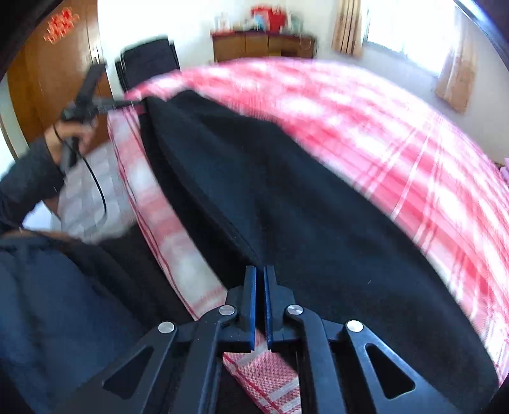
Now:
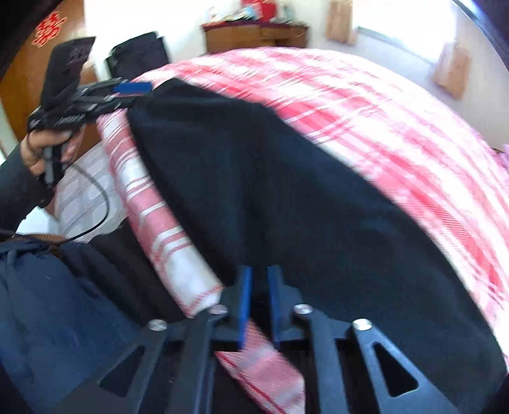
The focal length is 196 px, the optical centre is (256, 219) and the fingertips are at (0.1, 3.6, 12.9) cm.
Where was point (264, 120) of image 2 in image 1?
[271, 135]
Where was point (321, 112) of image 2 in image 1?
[324, 128]
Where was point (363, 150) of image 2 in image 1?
[362, 166]
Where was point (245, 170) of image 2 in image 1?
[252, 182]
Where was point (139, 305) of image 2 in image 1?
[144, 304]
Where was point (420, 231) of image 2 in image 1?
[412, 245]
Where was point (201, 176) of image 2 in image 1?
[210, 186]
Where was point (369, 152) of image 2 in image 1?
[368, 168]
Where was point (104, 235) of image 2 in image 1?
[112, 236]
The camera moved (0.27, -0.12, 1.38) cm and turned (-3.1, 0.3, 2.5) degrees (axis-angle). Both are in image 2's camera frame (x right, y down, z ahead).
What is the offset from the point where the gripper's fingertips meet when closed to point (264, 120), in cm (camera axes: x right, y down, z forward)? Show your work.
Same point in image 1: (271, 135)
Lens distortion: small
Corrected for the turn = (271, 135) rotated by (3.1, -0.3, -2.5) degrees = (266, 122)
Shift in x = 266 − 264 = 2 px, too small to triangulate
Depth by eye ≈ 20.2 cm
Right of the camera ≈ 0.9 cm
Down from the camera ≈ -11.1 cm
Offset = (right, down, depth) − fingertips = (0.9, -11.1, 20.2) − (0.1, 3.6, 12.9) = (0.8, -14.7, 7.3) cm
Is that point where the fingertips would close? no
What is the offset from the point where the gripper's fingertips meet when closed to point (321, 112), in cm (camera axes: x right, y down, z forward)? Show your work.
Same point in image 1: (324, 128)
Lens distortion: too large to triangulate
Depth by eye ≈ 25.6 cm
Right of the camera ≈ 9.9 cm
Down from the camera ≈ -16.3 cm
Offset = (right, down, depth) − fingertips = (9.9, -16.3, 25.6) − (0.1, 3.6, 12.9) = (9.8, -19.9, 12.7) cm
Is that point where the fingertips would close? no
